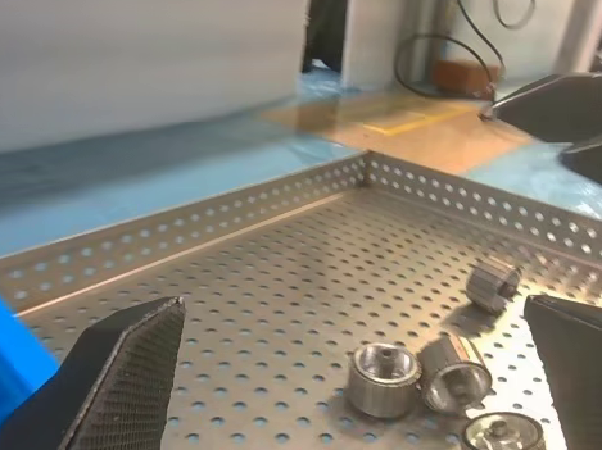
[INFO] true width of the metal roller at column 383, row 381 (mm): 34
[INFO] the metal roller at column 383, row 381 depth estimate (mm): 246
